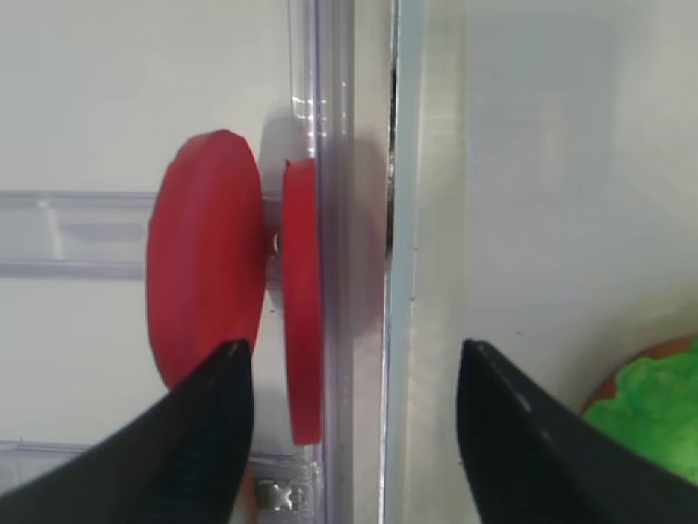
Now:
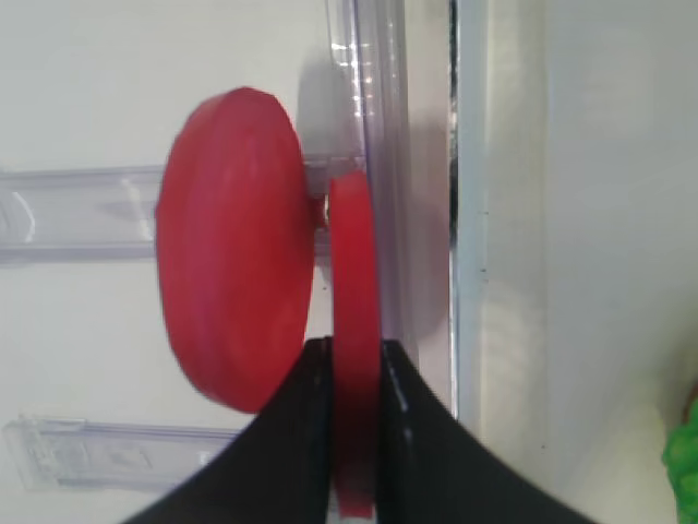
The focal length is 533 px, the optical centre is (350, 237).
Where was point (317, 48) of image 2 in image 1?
[281, 102]
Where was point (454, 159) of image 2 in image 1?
[391, 203]
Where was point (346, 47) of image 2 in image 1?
[305, 102]
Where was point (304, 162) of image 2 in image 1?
[263, 197]
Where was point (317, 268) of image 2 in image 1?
[267, 291]
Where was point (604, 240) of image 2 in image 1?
[510, 276]
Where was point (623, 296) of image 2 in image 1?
[524, 324]
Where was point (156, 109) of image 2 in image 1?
[130, 143]
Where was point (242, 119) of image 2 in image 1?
[222, 155]
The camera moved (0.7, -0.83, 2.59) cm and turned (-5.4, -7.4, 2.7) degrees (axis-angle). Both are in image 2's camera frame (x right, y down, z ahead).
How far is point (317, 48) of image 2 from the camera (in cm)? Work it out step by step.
Same point in image 1: (281, 102)
Lens distortion: small
With the camera's turn undone = (281, 102) rotated by (5.4, 7.4, -2.7) degrees = (342, 50)
Parallax in x = 342 - 317 = 25 px
Pixels from centre = 342 - 350 = -8 px
Depth = (focal length × move right - pixels from centre × move ahead) / parallax = (533 × 0.7 - (-8) × 2.59) / 25 = (373.1 - (-20.72)) / 25 = 393.82 / 25 = 15.8 cm
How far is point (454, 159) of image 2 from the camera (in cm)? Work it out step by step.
Same point in image 1: (391, 203)
Lens distortion: small
With the camera's turn undone = (391, 203) rotated by (5.4, 7.4, -2.7) degrees = (459, 147)
Parallax in y = 147 - 159 = -12 px
Pixels from centre = 147 - 237 = -90 px
Depth = (focal length × move down - pixels from centre × move ahead) / parallax = (533 × (-0.83) - (-90) × 2.59) / (-12) = (-442.39 - (-233.1)) / (-12) = -209.29 / (-12) = 17.4 cm
